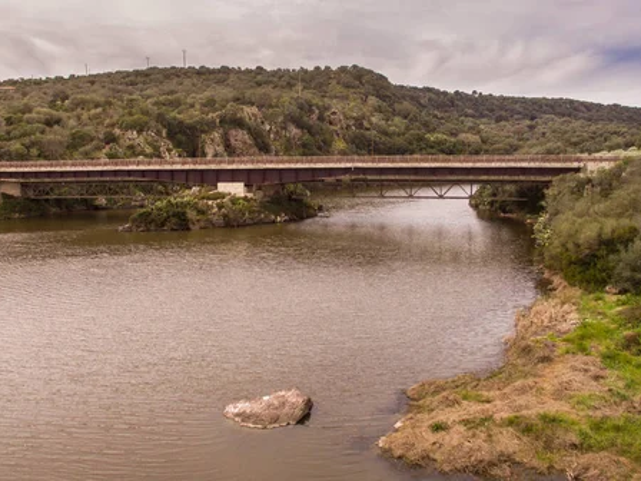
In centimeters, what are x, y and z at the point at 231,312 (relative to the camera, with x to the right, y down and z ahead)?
(-537, 435, 3888)

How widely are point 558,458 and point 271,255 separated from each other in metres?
42.9

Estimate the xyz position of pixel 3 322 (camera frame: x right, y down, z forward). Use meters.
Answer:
(-18.00, 4.68, 36.84)

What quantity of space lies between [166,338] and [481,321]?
17202mm

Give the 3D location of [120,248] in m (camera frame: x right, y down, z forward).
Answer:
(-20.16, 0.80, 65.45)

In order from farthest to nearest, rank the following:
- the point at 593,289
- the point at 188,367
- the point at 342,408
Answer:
1. the point at 593,289
2. the point at 188,367
3. the point at 342,408

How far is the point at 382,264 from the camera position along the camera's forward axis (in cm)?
5556

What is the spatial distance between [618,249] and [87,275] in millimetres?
38232

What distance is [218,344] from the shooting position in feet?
107

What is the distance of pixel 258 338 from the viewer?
33272mm

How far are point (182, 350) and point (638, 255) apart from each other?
24209 mm

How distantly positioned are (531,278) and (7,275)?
40.4 metres

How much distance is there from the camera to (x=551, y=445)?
19.7m

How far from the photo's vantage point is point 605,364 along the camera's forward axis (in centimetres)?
2542

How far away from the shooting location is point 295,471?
65.6 feet

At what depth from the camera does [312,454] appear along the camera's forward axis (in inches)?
826

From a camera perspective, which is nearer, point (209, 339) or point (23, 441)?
point (23, 441)

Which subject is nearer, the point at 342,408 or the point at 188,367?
the point at 342,408

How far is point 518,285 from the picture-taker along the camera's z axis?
45.7 meters

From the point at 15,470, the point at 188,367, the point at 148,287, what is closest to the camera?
the point at 15,470

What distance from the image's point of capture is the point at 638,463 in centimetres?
1836

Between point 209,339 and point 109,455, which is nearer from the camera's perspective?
point 109,455

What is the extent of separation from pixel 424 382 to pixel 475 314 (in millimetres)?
12632
